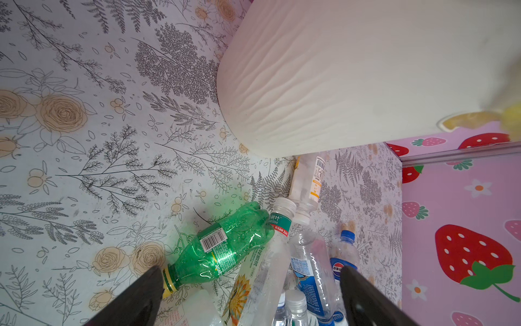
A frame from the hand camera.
If a robot mixed up left and right and fetched what it thought was the left one of the white-labelled bottle located at x=308, y=173 and the green bottle located at x=223, y=243 in this image, which would it bring, the white-labelled bottle located at x=308, y=173 or the green bottle located at x=223, y=243?
the white-labelled bottle
After turning the image 90 degrees counterclockwise, is the green bottle located at x=223, y=243 above or below the white-labelled bottle located at x=308, y=173?
below
